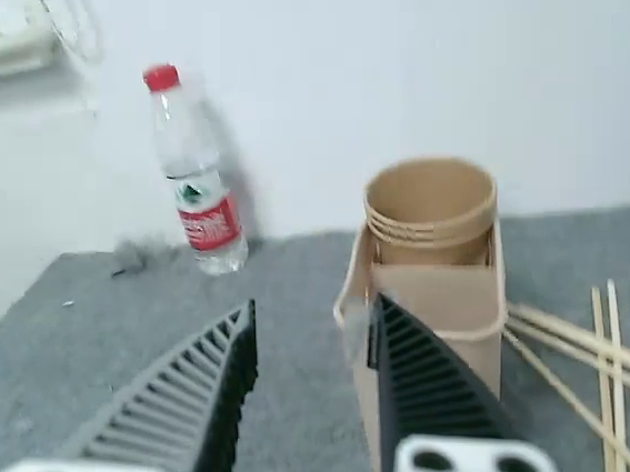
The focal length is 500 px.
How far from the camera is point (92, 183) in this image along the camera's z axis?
1.914ft

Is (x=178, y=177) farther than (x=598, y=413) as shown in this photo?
Yes

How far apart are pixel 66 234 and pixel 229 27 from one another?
0.343 metres

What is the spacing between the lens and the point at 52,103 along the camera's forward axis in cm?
53.7

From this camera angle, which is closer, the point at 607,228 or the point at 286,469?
the point at 286,469

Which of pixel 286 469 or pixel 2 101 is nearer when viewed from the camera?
pixel 286 469

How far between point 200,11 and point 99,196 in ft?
0.838

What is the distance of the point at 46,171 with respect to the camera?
0.583 m

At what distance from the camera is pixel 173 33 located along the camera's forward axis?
47.8 cm

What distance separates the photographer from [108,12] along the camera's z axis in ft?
1.559

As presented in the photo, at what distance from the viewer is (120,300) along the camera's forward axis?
0.532m

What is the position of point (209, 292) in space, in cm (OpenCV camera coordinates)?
(-11.1, 6.0, 53.0)

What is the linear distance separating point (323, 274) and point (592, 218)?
0.297 metres

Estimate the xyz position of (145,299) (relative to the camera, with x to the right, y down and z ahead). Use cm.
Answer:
(-17.9, 6.7, 53.0)

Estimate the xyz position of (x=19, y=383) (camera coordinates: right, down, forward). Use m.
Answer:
(-0.263, 0.131, 0.446)

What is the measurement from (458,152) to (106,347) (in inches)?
15.67

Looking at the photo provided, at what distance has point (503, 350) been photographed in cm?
40.7

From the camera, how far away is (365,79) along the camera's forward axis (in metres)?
0.486

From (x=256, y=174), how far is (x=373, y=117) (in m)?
0.143

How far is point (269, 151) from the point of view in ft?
1.762

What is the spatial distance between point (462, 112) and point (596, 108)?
0.406ft
